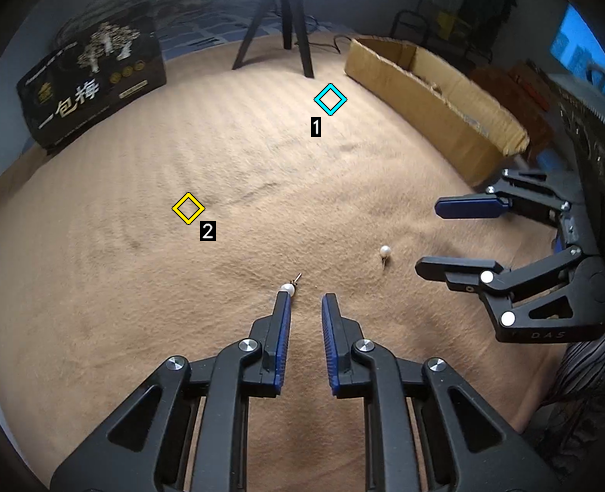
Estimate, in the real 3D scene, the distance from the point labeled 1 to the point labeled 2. ~0.211m.
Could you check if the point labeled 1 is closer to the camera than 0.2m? No.
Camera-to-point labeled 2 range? ~0.172m.
